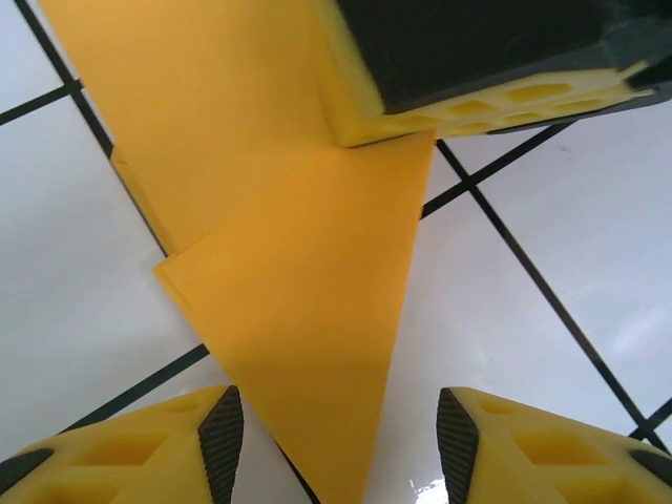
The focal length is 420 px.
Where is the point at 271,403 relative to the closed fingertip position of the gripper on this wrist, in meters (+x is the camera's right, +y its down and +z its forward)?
(-0.019, 0.009, 0.025)

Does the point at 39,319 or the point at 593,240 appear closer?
the point at 39,319

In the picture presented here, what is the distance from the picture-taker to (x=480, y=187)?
149mm

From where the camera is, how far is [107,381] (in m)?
0.122

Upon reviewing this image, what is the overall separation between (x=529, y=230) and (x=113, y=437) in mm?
138

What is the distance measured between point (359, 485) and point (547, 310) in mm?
84

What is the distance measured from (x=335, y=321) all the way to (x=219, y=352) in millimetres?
34

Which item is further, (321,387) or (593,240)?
(593,240)

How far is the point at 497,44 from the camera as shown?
0.176 ft

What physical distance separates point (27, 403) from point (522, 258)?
16.2cm

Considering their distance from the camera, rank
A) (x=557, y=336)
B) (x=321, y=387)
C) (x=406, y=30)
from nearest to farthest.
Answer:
(x=406, y=30) < (x=321, y=387) < (x=557, y=336)

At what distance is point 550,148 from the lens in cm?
15.5

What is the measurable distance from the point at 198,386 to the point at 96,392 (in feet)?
0.097

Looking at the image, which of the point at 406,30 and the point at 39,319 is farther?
the point at 39,319

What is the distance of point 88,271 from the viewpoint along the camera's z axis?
0.422 feet

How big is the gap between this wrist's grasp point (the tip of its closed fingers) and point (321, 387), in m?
0.026

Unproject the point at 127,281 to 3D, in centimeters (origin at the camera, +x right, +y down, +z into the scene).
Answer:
(-6.5, 0.9, 12.9)

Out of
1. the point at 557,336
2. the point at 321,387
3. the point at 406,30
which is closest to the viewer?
the point at 406,30

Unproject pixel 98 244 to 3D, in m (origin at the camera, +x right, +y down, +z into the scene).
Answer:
(-0.075, -0.003, 0.131)

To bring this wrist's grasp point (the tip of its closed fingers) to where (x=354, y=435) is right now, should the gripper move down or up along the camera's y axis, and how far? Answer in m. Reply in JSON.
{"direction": "down", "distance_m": 0.018}

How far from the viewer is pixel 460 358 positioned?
135 millimetres

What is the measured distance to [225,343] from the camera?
0.119 meters

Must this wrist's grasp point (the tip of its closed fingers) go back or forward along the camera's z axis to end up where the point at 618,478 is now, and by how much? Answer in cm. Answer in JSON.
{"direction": "back", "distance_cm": 3.7}

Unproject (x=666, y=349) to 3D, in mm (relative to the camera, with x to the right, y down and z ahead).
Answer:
(115, 33, 143)

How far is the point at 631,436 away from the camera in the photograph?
135 millimetres

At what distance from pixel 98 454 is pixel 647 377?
162 millimetres

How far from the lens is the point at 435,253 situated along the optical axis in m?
0.141
